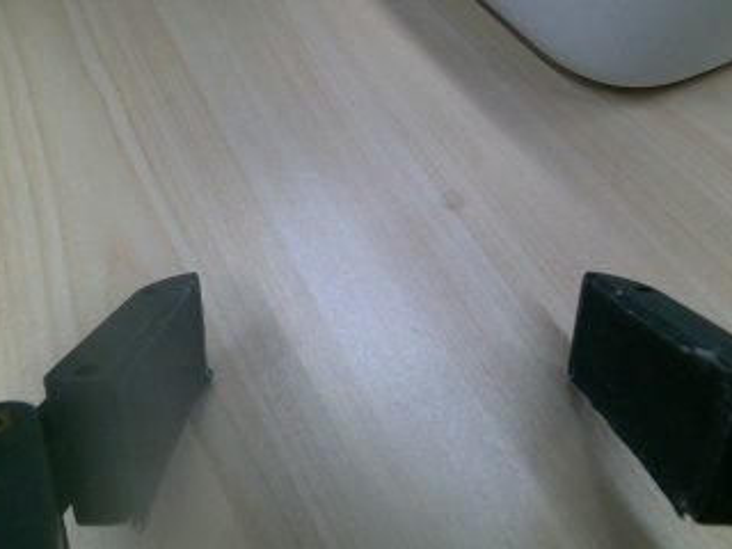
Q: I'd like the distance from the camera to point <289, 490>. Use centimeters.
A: 9.1
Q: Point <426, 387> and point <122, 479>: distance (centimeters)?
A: 5.9
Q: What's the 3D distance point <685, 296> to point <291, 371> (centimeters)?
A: 8.8
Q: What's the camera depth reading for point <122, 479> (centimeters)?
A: 5.9
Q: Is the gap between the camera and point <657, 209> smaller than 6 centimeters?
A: nope
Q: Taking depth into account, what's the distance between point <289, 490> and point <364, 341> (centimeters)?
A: 3.3
